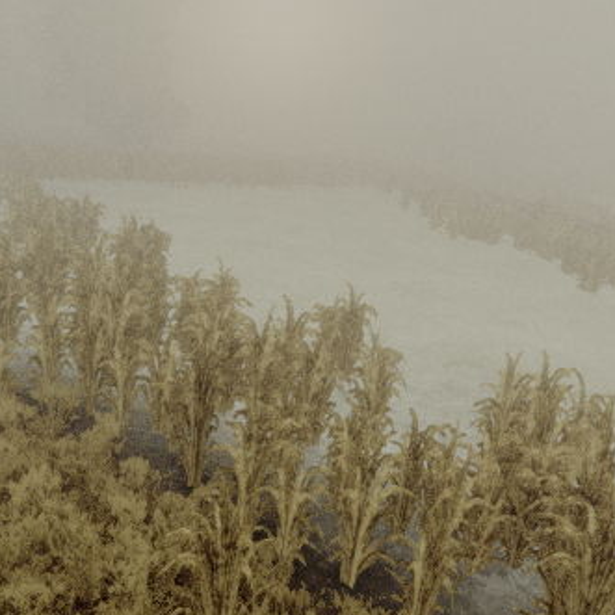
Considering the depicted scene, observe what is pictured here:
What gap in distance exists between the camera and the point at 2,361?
799cm

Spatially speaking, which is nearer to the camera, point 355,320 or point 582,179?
point 355,320

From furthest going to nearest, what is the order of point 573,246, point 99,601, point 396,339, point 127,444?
point 573,246
point 396,339
point 127,444
point 99,601

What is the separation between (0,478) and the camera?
21.0ft

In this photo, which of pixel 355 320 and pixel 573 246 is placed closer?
pixel 355 320

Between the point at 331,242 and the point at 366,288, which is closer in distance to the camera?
the point at 366,288

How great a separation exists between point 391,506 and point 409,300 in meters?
11.5

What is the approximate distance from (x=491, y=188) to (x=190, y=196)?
25045 mm

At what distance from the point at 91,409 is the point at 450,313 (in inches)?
434

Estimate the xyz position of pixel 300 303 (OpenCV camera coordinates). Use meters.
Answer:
(-0.24, -0.12, 15.97)

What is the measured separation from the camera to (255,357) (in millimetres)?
8346

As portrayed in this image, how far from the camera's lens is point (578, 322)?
17.5 meters

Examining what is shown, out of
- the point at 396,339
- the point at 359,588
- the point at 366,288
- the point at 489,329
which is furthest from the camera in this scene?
the point at 366,288

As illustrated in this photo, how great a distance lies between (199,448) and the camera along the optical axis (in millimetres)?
7137

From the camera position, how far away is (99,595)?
16.4ft

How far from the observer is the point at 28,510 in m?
6.13

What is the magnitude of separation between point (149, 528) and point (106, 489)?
1.25m
